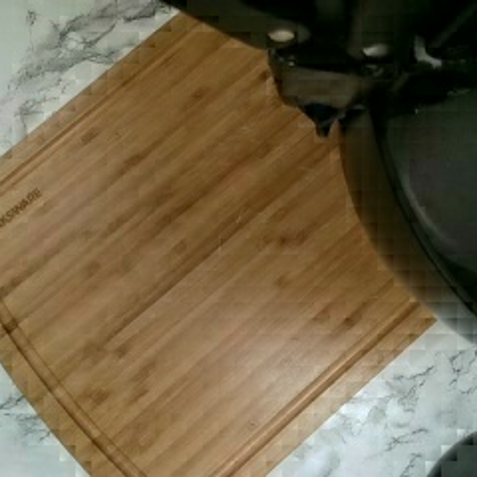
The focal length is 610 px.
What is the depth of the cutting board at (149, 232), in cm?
44.4
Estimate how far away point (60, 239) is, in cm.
44.5
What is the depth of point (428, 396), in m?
0.42
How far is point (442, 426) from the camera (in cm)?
41.4
